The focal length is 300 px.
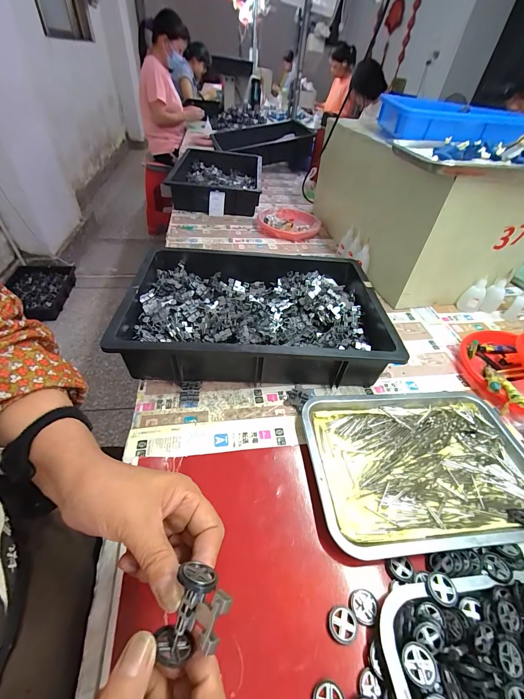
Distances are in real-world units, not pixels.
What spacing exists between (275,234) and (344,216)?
0.369 m

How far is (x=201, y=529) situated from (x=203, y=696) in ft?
0.288

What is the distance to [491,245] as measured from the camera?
2.119 ft

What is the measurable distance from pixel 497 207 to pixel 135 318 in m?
0.727

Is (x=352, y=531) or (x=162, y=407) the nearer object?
(x=352, y=531)

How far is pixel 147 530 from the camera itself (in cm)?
21.1

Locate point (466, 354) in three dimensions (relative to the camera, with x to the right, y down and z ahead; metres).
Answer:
(0.402, 0.010, 0.582)

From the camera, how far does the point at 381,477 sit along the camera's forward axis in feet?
1.289

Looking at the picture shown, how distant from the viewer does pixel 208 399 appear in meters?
0.469

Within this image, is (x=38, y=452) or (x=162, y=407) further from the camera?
(x=162, y=407)

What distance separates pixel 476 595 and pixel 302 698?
0.193m

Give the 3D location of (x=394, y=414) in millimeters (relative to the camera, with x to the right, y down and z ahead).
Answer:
(210, 103, 467)

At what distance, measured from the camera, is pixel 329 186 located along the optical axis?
3.639ft

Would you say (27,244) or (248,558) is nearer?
(248,558)

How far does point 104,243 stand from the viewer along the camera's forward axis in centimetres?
240.5

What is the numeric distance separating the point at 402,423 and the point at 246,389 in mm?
248

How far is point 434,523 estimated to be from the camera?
0.355 meters

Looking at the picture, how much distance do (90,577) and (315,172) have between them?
149.0cm

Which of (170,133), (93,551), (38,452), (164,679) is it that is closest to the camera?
(164,679)

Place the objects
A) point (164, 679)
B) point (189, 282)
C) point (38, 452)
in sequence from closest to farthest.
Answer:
point (164, 679) → point (38, 452) → point (189, 282)

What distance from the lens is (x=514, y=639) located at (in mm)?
276

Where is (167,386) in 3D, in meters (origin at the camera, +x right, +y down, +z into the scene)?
(-0.154, 0.060, 0.482)

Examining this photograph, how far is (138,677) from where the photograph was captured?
0.169 m
